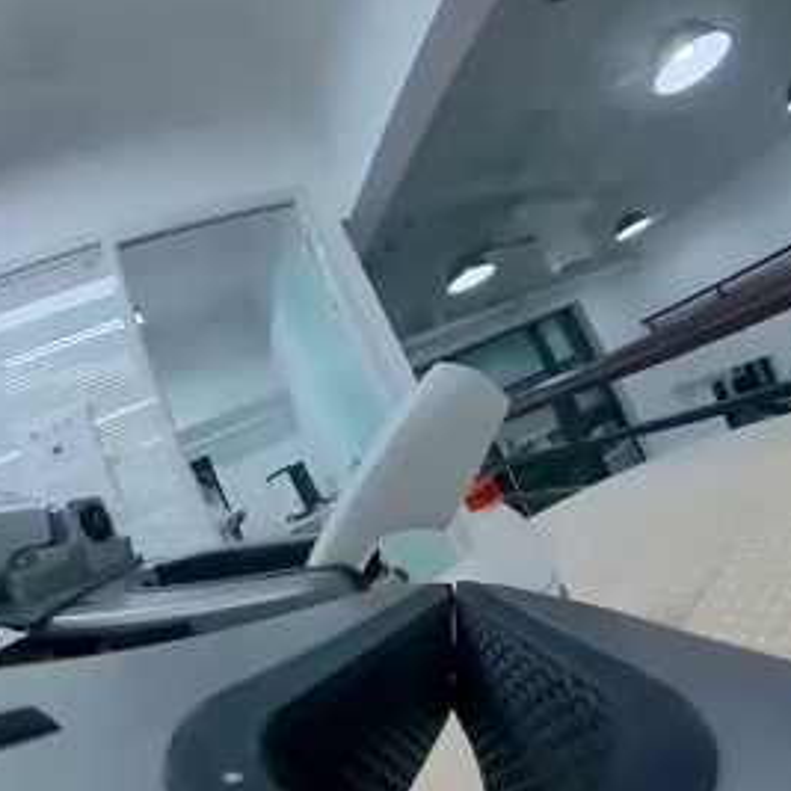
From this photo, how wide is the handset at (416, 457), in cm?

Looks like 3.3 cm.

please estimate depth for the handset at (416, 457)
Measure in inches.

Roughly 5.4 in.

